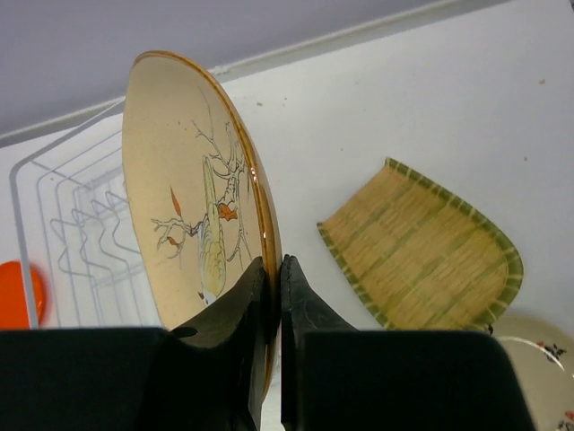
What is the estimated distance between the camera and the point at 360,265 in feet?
1.438

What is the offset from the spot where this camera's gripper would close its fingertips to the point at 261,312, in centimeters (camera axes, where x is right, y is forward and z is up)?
(-0.3, -3.8, -1.0)

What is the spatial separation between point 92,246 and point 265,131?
1.136 feet

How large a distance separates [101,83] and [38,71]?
0.090 meters

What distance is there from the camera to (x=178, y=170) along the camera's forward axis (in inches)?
8.59

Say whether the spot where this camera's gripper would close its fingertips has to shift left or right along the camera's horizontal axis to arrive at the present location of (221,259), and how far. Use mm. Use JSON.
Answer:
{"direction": "left", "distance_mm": 33}

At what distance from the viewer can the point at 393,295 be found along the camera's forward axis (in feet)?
1.392

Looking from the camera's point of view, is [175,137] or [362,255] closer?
[175,137]

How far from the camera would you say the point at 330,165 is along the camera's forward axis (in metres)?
0.494

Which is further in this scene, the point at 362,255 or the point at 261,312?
the point at 362,255

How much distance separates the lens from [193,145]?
193mm

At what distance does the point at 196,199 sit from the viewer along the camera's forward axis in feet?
0.692

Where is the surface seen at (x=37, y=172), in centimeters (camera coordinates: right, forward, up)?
(-47.7, 66.5, 8.6)

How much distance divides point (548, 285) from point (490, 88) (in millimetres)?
251

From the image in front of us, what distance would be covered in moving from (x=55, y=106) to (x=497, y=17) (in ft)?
2.419

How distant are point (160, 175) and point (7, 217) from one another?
2.018ft

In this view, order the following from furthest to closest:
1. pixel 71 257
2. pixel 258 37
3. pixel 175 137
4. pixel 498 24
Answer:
pixel 71 257
pixel 258 37
pixel 498 24
pixel 175 137

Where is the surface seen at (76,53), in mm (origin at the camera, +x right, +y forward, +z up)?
(-318, 526, 247)

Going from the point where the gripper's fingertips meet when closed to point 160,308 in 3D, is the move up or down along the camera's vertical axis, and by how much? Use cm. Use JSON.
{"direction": "down", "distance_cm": 5.0}

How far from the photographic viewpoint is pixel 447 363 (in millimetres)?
32

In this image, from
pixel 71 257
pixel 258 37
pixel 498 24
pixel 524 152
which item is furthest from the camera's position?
pixel 71 257

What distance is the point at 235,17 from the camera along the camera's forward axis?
49.2 centimetres

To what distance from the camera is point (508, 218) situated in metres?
0.414

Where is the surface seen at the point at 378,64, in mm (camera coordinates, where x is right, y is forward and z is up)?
(128, 501, 219)

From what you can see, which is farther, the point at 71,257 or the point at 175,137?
the point at 71,257

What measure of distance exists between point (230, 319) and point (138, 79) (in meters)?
0.171

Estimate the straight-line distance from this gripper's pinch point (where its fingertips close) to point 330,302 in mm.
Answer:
326
